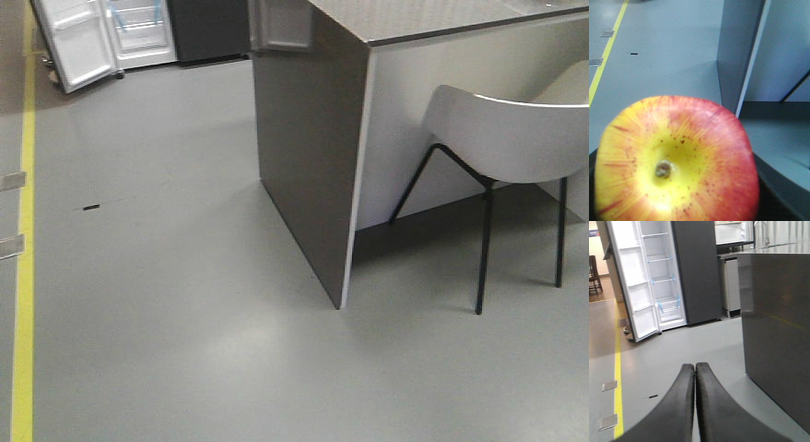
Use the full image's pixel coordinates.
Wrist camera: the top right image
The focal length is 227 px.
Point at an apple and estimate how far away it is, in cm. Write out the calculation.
Position in the image: (675, 160)
Endpoints: (596, 158), (752, 158)
Span in the image = 752 − 596 = 156 px
Real span ≈ 6.2 cm
Distance = focal length × real span / span in the image = 227 × 6.2 / 156 = 9.0 cm
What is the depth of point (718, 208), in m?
0.081
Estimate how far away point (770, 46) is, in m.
1.261
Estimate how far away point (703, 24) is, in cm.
235.1
